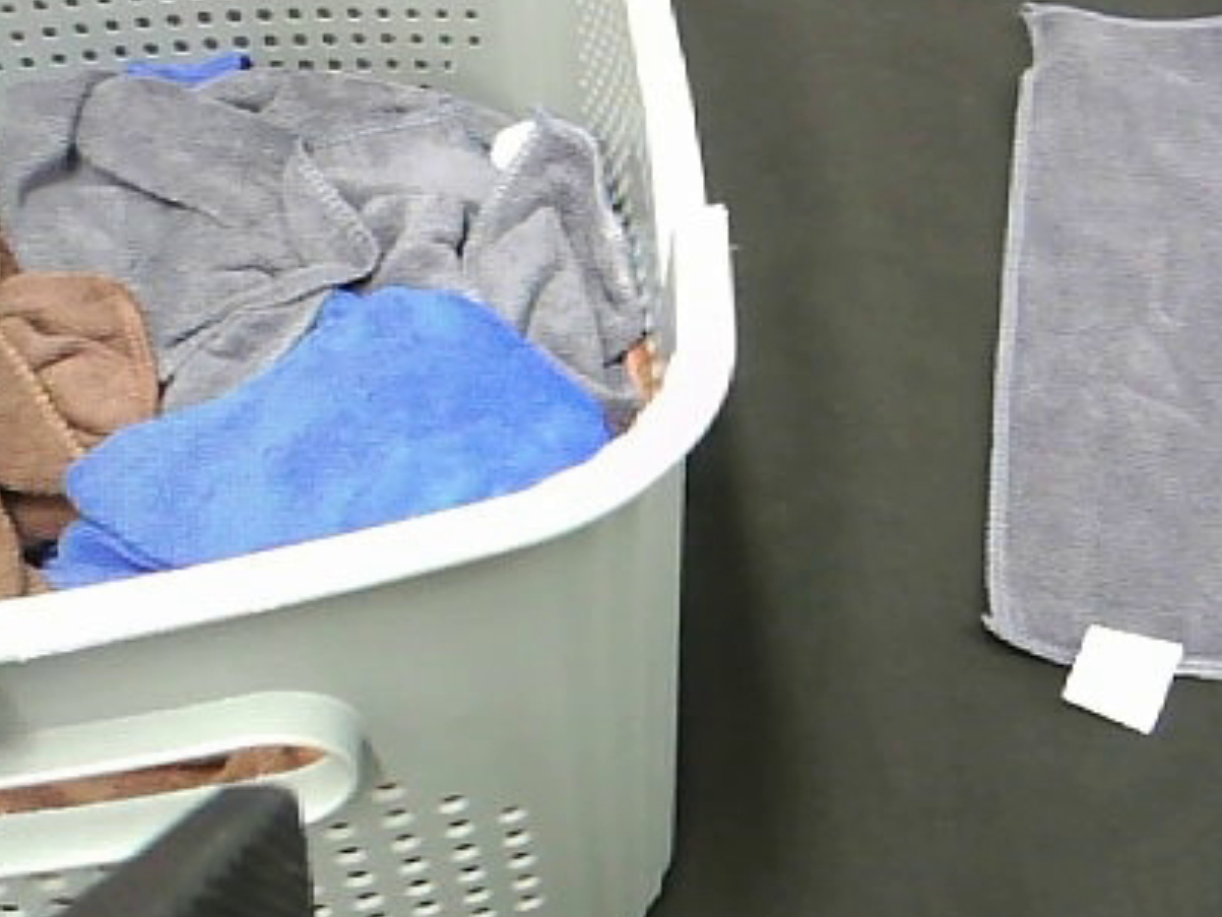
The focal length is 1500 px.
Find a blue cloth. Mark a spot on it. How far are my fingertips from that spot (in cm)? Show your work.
Where the fingertips would meet: pixel (755, 873), depth ≈ 12.1 cm
Blue cloth: pixel (412, 406), depth ≈ 41.2 cm
Forward = object depth − fingertip depth = 41.2 − 12.1 = 29.1 cm
Right of the fingertips ≈ -9.4 cm
Down from the fingertips ≈ -5.1 cm
Straight-line distance = √(forward² + right² + down²) = √(29.1² + (-9.4)² + (-5.1)²) = 31.0 cm
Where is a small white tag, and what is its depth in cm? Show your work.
Location: (1122, 668)
Edge pixels: (1076, 656), (1167, 690)
Size in the image = √((1167 − 1076)² + (690 − 656)²) = 97 px
Actual size ≈ 2.7 cm
Depth = focal length × actual size ÷ size in the image = 1500 × 2.7 ÷ 97 = 41.8 cm
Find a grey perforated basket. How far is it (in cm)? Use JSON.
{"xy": [473, 665], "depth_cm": 25.0}
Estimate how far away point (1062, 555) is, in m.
0.464
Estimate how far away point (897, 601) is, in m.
0.451
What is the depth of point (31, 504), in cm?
41.7
